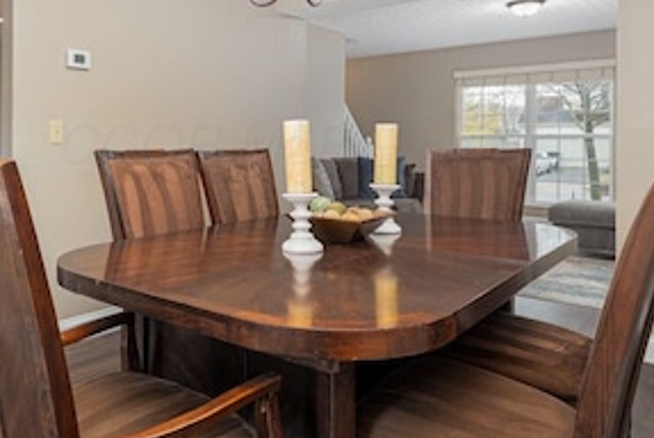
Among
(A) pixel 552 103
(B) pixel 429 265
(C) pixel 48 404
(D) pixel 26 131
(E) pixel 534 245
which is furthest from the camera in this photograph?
(A) pixel 552 103

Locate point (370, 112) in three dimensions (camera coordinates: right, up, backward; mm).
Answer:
(578, 1728, -9342)

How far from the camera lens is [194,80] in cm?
376

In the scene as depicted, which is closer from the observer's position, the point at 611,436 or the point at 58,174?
the point at 611,436

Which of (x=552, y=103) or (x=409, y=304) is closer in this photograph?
(x=409, y=304)

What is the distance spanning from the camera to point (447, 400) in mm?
1468

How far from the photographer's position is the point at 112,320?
155 centimetres

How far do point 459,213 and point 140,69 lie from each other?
1.99m

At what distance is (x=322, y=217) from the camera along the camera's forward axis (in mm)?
1887

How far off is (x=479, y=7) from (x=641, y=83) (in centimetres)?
324

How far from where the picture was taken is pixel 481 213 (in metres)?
2.83

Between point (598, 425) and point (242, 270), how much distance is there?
2.57 feet

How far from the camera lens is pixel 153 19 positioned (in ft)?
11.1

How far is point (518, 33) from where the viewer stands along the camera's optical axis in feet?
24.8

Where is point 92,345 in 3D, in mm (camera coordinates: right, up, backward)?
(-1255, -659, -2959)

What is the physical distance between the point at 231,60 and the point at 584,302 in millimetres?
2904

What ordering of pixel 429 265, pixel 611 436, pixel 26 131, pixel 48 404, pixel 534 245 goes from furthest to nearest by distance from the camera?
pixel 26 131, pixel 534 245, pixel 429 265, pixel 611 436, pixel 48 404

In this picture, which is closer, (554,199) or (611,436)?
(611,436)

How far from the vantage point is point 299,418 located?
5.19ft

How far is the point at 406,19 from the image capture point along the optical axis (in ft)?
21.0

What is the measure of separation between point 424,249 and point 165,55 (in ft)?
7.75

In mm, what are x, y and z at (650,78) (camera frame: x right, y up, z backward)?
(1543, 732, -3215)

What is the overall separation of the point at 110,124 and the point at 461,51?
640 centimetres
